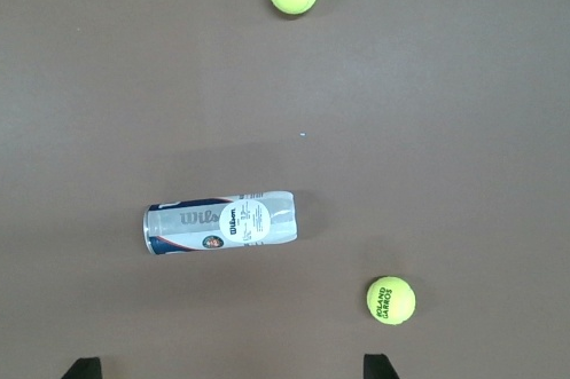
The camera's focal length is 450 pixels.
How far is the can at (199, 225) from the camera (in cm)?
62.5
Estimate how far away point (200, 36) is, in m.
0.643
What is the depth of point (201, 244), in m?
0.622
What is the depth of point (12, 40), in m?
0.661
